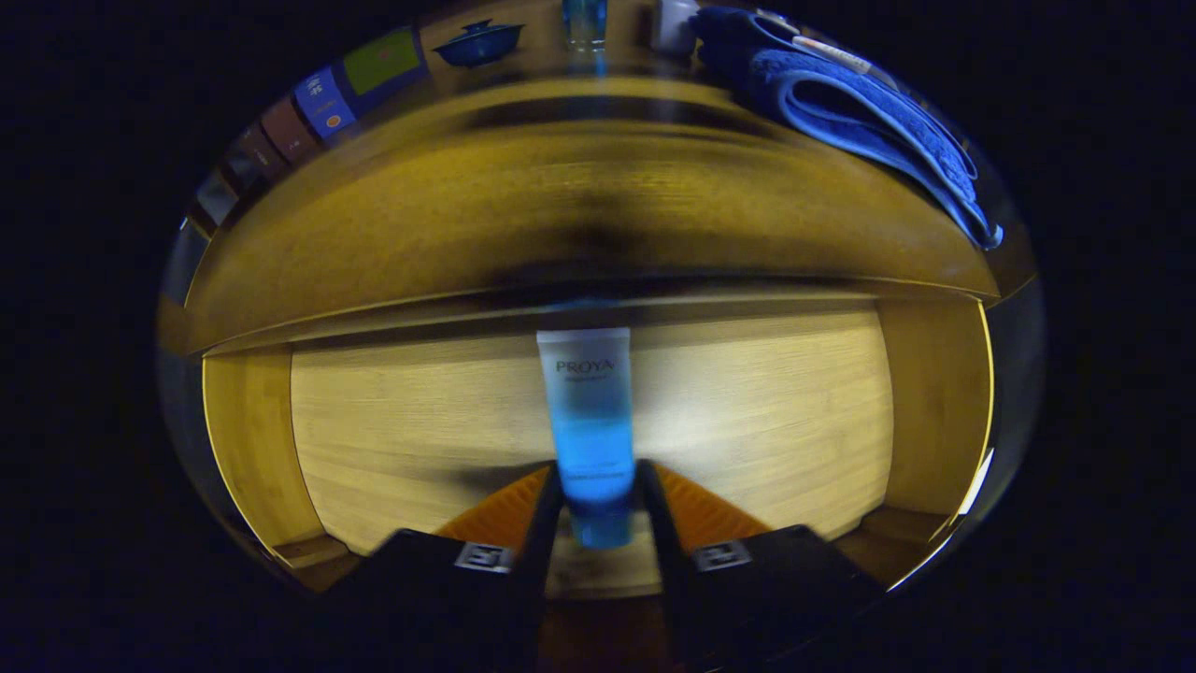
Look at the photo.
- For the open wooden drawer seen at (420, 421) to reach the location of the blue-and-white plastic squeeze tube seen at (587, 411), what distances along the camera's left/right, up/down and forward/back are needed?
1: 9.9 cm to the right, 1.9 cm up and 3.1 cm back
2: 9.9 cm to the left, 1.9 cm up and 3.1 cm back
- 1: 9.9 cm to the right, 1.9 cm up and 3.1 cm back
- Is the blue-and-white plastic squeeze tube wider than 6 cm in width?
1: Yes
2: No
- 2: No
